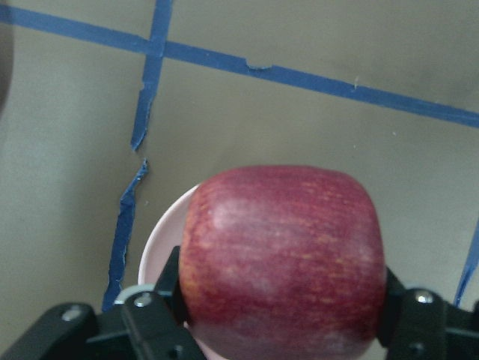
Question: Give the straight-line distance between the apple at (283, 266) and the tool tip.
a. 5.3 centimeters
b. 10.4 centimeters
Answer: a.

